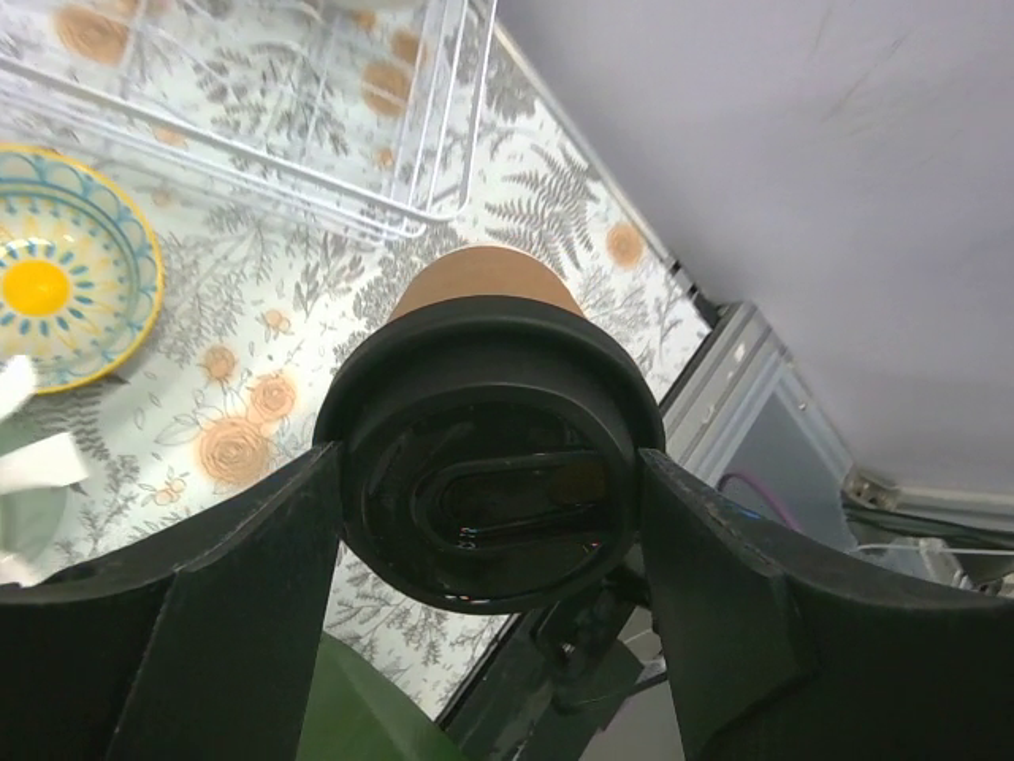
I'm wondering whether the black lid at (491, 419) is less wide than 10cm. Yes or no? yes
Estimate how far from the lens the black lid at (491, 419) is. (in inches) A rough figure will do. The black lid at (491, 419) sits about 5in away.
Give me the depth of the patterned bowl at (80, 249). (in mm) Depth: 349mm.
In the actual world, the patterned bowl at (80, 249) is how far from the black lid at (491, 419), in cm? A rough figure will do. Around 33cm, point to point.
